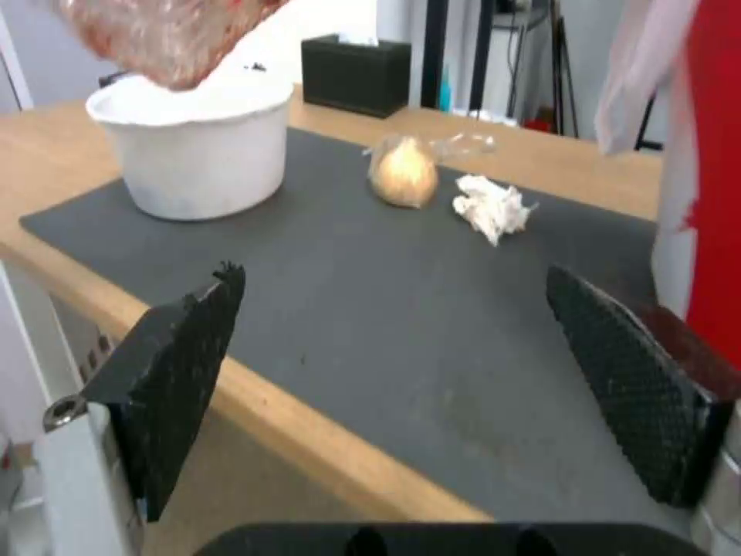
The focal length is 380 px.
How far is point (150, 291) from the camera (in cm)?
35.9
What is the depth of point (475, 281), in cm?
36.5
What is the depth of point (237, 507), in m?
1.080
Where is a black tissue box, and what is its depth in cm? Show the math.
Location: (356, 78)
Edges: (302, 69), (408, 82)
Size in pixels = √((408 − 302)² + (82 − 69)²) = 107 px
Actual size ≈ 22.2 cm
Distance from the camera = focal length × actual size ÷ size in pixels = 380 × 22.2 ÷ 107 = 78.8 cm
